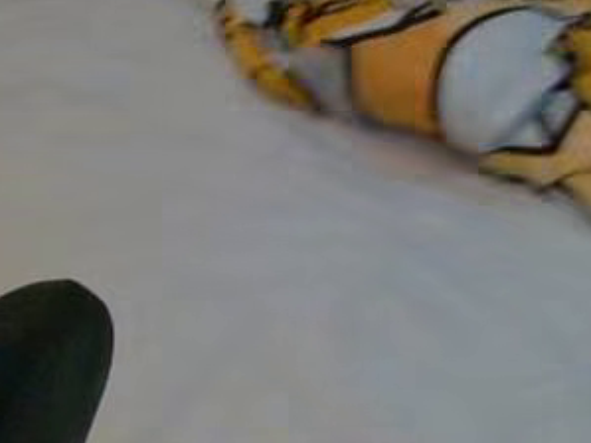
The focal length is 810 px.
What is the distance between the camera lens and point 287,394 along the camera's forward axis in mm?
326

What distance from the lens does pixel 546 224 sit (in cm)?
41.7

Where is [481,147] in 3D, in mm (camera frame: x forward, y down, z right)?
(443, -40, 102)

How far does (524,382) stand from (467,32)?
8.46 inches

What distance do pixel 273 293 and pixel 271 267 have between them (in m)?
0.018

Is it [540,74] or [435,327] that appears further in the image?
[540,74]

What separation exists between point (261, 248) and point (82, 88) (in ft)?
0.618

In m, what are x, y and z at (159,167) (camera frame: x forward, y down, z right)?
(0.445, -0.029, -0.075)

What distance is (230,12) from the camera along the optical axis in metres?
0.566

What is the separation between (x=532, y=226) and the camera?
16.35 inches

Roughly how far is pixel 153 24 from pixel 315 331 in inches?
12.11

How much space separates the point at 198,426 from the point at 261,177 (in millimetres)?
166

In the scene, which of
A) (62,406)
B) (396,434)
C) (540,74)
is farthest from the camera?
(540,74)

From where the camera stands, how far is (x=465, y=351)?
34.8cm

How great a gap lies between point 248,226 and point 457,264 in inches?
4.17

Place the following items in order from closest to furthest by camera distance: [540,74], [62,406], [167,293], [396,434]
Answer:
1. [62,406]
2. [396,434]
3. [167,293]
4. [540,74]

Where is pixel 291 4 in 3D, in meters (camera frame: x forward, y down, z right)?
(0.572, -0.151, -0.002)

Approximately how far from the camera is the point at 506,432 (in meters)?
0.317

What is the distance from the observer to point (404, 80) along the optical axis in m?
0.453

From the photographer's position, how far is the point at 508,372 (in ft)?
1.117

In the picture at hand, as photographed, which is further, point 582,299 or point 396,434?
point 582,299

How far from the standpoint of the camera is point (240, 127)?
477 millimetres

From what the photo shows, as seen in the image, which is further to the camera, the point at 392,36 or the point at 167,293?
the point at 392,36
